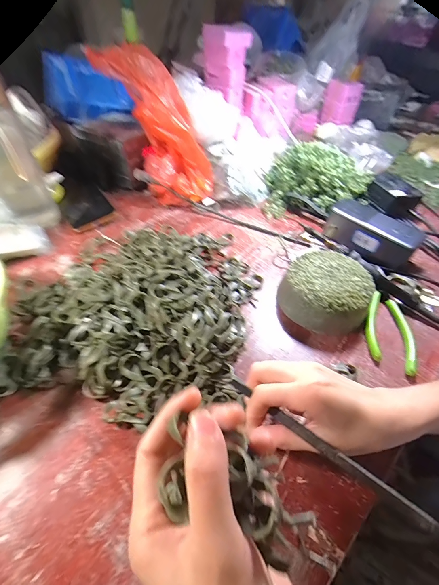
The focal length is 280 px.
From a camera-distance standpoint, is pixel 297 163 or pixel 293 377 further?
pixel 297 163

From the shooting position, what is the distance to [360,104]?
0.724 meters

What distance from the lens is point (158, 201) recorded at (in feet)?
1.638

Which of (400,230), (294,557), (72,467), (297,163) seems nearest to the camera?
(294,557)

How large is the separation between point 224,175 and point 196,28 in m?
0.401

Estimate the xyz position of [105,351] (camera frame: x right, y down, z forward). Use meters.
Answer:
(-0.109, 0.057, 0.271)

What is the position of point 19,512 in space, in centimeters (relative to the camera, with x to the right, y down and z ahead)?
(-15.3, 16.8, 21.6)

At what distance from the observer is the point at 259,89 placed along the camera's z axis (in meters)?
0.581

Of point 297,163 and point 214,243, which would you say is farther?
point 297,163

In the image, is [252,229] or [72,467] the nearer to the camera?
[72,467]

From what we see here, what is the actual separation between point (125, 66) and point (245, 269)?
32.0 centimetres

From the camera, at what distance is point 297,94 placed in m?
0.646

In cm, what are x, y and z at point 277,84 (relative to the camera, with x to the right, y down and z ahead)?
(12.1, -43.1, 58.6)

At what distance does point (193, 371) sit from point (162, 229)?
0.823 feet

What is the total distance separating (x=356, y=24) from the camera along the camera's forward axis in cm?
63.8

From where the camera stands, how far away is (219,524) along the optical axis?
115 mm

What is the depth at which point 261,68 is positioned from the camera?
0.672 m

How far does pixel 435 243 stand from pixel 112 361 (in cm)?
48.8

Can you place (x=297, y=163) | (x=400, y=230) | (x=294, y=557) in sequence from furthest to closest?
(x=297, y=163), (x=400, y=230), (x=294, y=557)

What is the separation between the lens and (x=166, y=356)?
28.7 cm

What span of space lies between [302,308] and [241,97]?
1.602 ft

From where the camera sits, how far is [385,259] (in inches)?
16.09

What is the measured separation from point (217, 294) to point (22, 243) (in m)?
0.278
